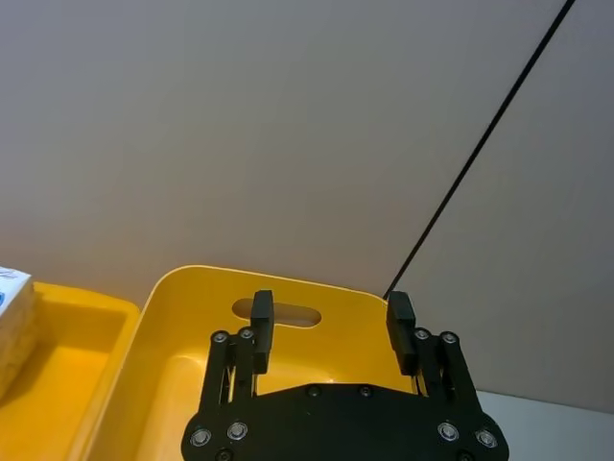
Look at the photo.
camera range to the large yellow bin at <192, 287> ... 30.6 centimetres
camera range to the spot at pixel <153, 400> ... 31.9 centimetres
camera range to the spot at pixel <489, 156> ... 23.6 centimetres
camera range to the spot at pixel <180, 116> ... 22.8 centimetres
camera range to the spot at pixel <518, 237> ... 27.8 centimetres
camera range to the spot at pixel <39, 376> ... 31.1 centimetres
